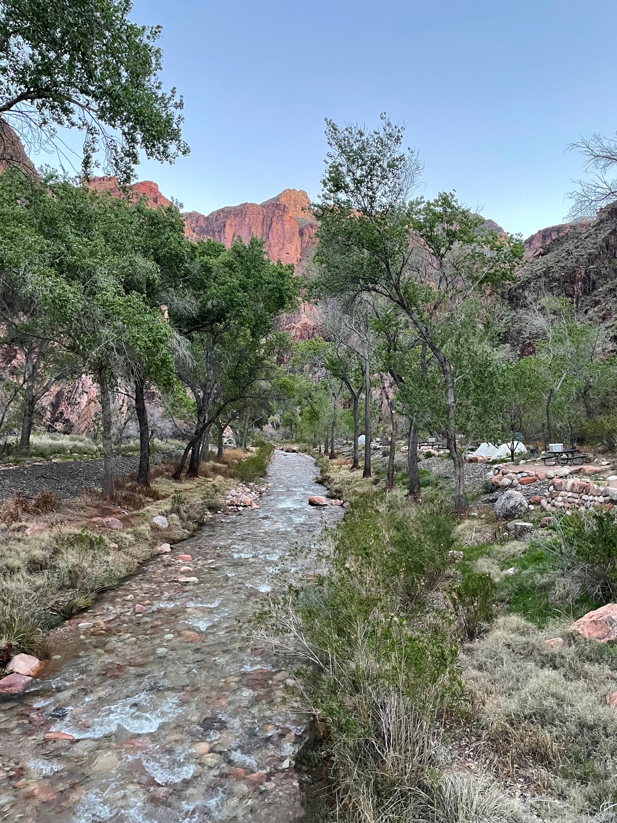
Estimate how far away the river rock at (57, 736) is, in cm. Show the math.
Edge pixels: (43, 736), (74, 737)
Real size ≈ 29.6 cm
Apparent size = √((74 − 43)² + (737 − 736)²) = 31 px
Focal length ≈ 430 px
Depth = focal length × real size ÷ apparent size = 430 × 29.6 ÷ 31 = 410.6 cm
